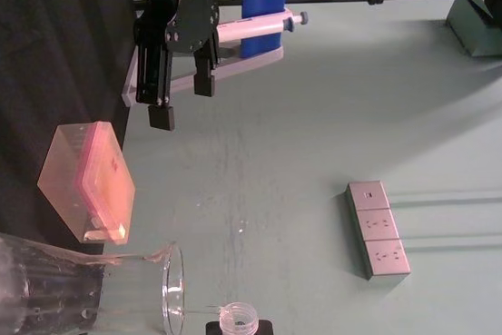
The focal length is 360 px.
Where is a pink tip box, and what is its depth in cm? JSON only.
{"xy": [85, 182], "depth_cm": 32.6}
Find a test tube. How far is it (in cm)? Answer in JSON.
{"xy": [239, 319], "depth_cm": 15.3}
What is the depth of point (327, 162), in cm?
97.8
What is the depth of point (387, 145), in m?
1.004
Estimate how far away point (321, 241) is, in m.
0.856
